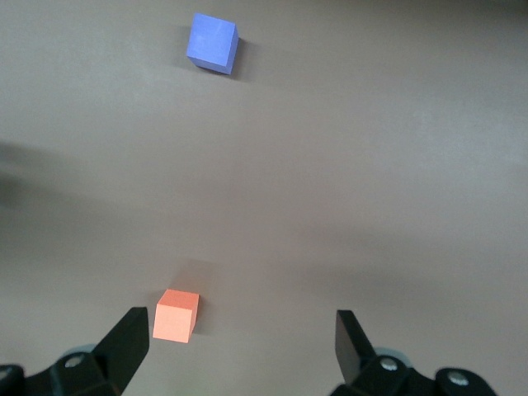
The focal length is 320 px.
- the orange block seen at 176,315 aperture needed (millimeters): 68
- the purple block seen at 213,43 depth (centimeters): 45.4
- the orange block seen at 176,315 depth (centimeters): 53.4
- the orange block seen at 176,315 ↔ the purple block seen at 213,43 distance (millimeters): 433
